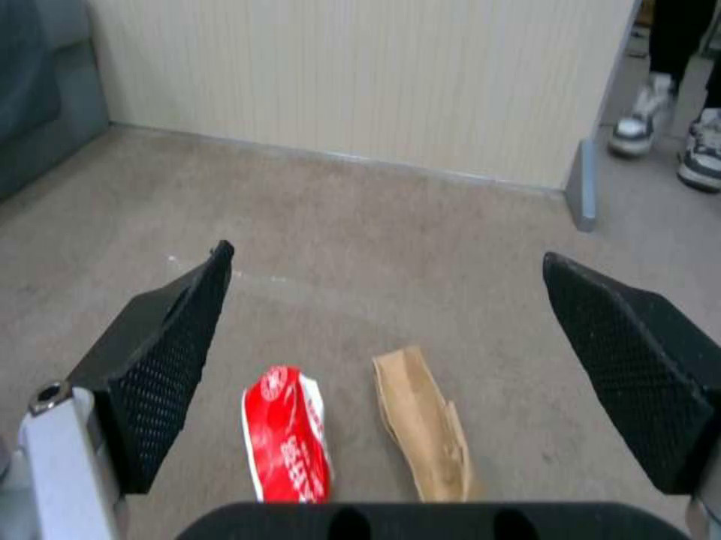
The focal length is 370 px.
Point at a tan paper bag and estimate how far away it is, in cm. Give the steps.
Position in the image: (421, 422)
Endpoints: (394, 439), (457, 418)
Size in the image = √((457 − 394)² + (439 − 418)²) = 66 px
Real size ≈ 7.4 cm
Depth = focal length × real size ÷ size in the image = 370 × 7.4 ÷ 66 = 41.5 cm
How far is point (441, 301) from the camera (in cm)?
63.7
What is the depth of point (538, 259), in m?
0.740
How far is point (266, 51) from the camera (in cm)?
87.3
